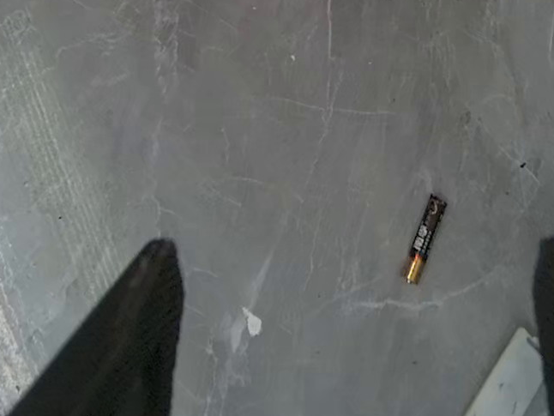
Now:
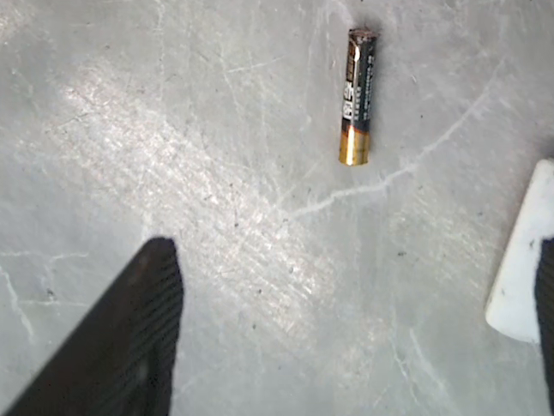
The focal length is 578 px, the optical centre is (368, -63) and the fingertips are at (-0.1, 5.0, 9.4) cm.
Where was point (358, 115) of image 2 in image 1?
[423, 249]
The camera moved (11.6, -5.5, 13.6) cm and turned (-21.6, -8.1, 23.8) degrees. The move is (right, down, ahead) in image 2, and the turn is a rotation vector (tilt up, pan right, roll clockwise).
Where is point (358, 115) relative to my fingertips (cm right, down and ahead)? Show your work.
Same point in image 1: (423, 249)
Lens distortion: small
Corrected for the turn = (423, 249) rotated by (21.6, 8.1, -23.8) degrees = (566, -43)
Disparity in x = 566 - 358 = 208 px
Pixels from centre = 566 - 368 = 198 px
Depth = (focal length * move right - pixels from centre * move ahead) / disparity = (578 * 11.6 - 198 * 13.6) / 208 = (6704.8 - 2692.8) / 208 = 4012 / 208 = 19.3 cm
Right of the camera ≈ -0.3 cm
Down from the camera ≈ 5.6 cm
Offset = (right, down, depth) - fingertips = (-0.3, 5.6, 19.3) - (-0.1, 5.0, 9.4) = (-0.2, 0.6, 9.9) cm
Would closing now pinch that exact spot? no
